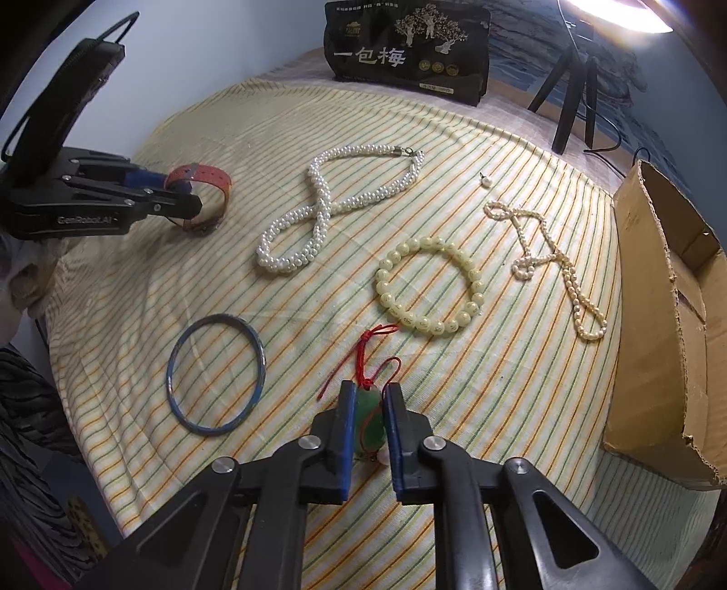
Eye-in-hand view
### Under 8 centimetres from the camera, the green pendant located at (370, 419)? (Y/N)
N

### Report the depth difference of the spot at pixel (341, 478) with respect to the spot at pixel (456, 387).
My estimate is -6.3 centimetres.

